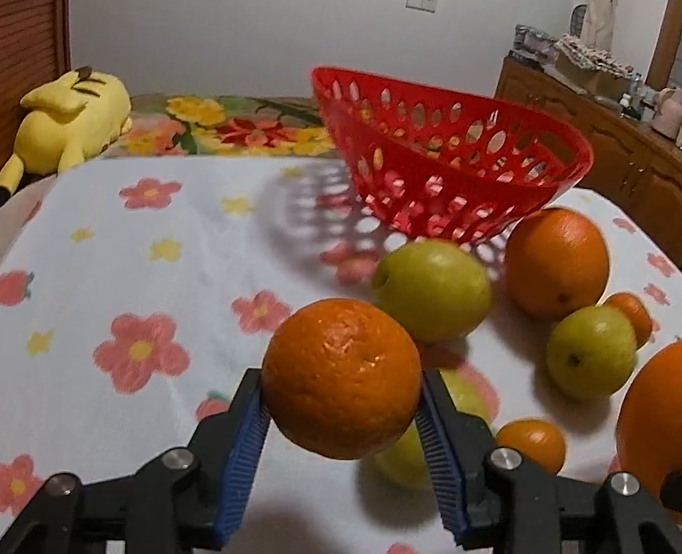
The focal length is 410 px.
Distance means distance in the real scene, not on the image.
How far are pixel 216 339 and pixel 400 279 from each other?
0.348 ft

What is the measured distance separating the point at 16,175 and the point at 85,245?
0.68m

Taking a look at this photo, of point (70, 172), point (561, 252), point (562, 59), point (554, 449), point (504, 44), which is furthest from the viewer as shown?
point (504, 44)

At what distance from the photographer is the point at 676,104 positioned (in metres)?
1.23

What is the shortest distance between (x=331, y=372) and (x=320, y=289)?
171 mm

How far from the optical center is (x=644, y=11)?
4.455ft

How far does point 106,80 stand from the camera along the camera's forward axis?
0.88 metres

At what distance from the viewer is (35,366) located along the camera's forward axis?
0.585 feet

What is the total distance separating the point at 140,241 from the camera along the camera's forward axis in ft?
0.90

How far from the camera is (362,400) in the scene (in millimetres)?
96

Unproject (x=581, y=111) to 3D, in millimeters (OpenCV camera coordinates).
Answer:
(1109, -763, 1558)

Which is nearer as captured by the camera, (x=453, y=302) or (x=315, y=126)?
(x=453, y=302)

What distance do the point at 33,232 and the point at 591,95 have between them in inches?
79.90

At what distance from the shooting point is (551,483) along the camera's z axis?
6.8cm

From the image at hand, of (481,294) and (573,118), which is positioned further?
(573,118)

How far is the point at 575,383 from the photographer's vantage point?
203 mm

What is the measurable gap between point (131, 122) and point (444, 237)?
3.499 feet

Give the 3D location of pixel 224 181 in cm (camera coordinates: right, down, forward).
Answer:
(-10.5, -8.5, 35.5)

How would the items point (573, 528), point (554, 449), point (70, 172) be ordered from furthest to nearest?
point (70, 172) → point (554, 449) → point (573, 528)

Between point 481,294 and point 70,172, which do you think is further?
point 70,172

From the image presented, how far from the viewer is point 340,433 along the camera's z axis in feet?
0.32

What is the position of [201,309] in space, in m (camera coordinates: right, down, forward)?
(-0.084, 0.019, 0.237)
